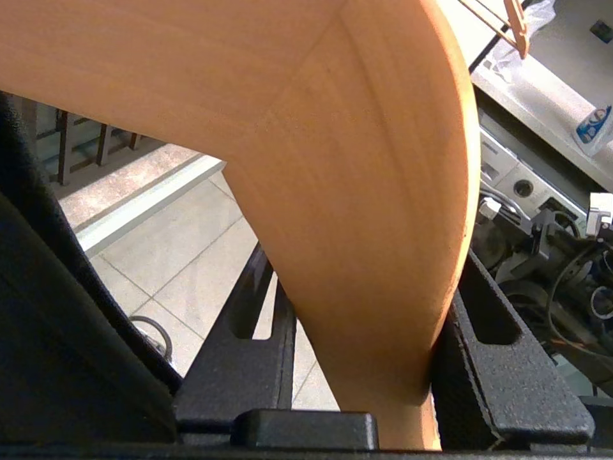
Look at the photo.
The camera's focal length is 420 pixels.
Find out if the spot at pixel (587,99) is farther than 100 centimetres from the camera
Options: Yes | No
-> Yes
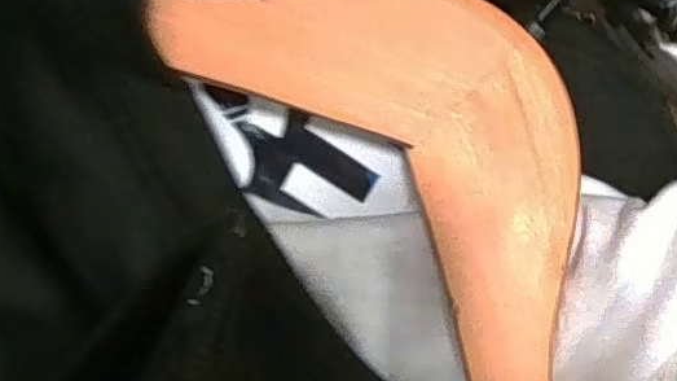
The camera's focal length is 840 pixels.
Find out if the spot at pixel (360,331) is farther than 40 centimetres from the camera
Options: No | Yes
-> No
